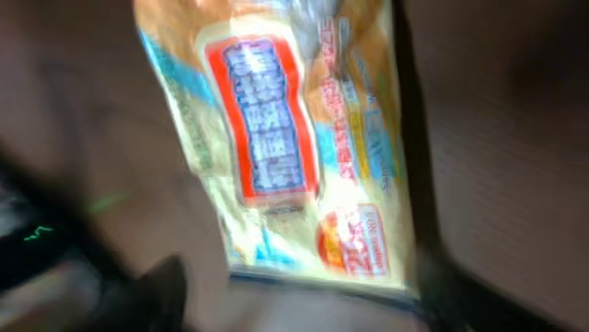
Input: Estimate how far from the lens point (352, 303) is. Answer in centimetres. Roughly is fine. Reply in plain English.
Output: The camera is 21 centimetres from point (352, 303).
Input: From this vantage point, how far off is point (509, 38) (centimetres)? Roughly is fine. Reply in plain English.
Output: Approximately 13 centimetres.
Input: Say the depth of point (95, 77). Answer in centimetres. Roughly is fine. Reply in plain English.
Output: The depth is 27 centimetres.
